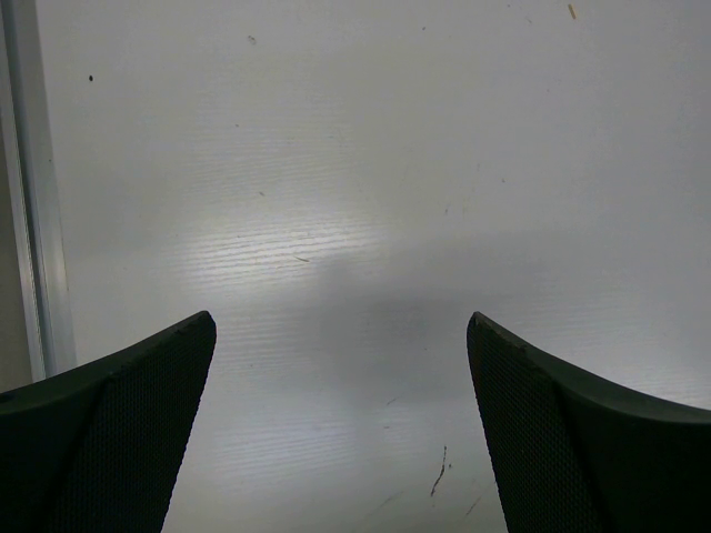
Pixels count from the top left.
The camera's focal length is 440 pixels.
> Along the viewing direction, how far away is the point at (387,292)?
33 cm.
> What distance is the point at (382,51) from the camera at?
33 cm.
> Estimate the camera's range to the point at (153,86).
32 cm.
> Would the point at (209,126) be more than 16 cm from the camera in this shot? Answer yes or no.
Yes.
